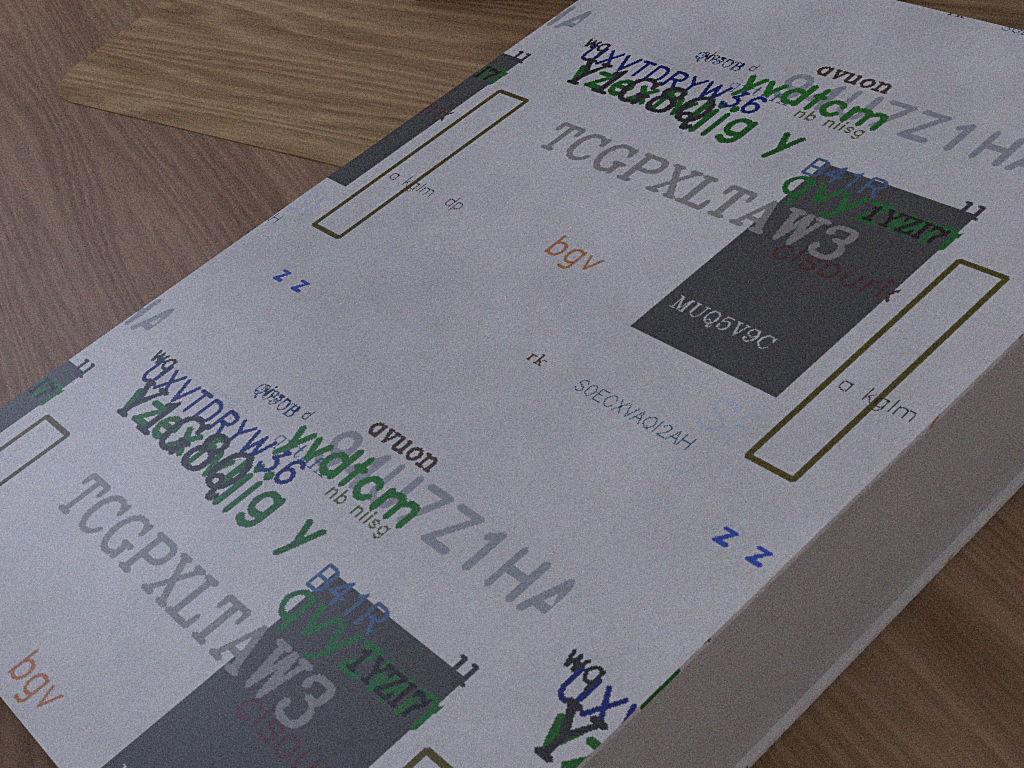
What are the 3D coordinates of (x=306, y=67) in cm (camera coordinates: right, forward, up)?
(-6.2, 45.1, 9.5)

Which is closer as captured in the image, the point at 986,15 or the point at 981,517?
the point at 981,517

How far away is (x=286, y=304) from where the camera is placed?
0.303m

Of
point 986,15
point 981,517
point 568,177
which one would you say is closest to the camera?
point 981,517

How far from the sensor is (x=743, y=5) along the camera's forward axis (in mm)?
341

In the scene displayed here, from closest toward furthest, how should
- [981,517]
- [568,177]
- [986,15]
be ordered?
[981,517] → [568,177] → [986,15]

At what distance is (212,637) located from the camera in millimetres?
240

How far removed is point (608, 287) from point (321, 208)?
7.8 cm

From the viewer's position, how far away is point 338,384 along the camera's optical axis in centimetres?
27.9

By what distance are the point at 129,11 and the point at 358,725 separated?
0.365 m

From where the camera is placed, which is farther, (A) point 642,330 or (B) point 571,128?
(B) point 571,128

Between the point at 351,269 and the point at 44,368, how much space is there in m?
0.108

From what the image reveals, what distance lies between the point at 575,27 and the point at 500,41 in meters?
0.080

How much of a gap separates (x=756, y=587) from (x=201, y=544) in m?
0.097

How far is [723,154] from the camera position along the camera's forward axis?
0.301 meters

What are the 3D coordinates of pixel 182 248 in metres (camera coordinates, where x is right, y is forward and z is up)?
(-0.087, 0.396, 0.036)

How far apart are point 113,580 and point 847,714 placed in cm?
12.5

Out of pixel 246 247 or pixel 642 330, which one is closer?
pixel 642 330

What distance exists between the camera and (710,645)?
218 millimetres

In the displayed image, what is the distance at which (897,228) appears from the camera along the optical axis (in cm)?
26.9

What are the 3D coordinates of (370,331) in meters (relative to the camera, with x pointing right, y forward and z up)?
(-0.027, 0.289, 0.010)

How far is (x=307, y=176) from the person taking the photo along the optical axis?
0.406m

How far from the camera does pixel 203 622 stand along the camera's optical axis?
0.243m
